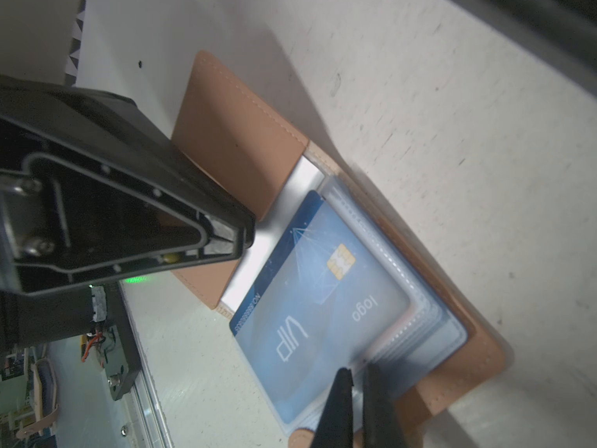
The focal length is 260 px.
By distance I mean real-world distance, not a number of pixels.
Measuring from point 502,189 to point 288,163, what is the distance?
0.078 meters

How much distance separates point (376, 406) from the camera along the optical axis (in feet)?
0.226

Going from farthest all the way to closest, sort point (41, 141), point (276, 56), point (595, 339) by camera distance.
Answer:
point (276, 56) → point (41, 141) → point (595, 339)

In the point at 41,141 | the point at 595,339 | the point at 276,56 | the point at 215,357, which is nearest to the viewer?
the point at 595,339

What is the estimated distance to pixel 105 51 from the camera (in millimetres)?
286

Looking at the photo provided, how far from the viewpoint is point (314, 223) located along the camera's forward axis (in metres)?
0.102

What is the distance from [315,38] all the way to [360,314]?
0.349 ft

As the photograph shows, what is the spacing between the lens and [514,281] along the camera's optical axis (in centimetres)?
6.8

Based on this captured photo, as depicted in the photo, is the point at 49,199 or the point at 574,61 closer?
the point at 574,61

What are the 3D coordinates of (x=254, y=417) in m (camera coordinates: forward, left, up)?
(0.148, 0.024, -0.101)

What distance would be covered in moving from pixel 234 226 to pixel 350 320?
0.056 meters

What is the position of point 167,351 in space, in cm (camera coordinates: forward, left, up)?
(22.5, 10.4, -9.7)

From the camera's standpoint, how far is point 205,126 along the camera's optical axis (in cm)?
12.9

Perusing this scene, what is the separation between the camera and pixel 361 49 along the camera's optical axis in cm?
9.8

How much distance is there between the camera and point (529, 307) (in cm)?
6.6

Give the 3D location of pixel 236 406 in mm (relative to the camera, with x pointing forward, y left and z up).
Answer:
(159, 36, -102)

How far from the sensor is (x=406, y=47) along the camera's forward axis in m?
0.086

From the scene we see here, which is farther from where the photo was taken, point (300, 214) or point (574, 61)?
point (300, 214)

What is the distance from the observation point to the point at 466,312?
7.6cm

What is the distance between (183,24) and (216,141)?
0.358 feet

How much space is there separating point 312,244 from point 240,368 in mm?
97

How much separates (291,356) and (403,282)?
58mm

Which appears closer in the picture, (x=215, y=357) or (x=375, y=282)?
(x=375, y=282)
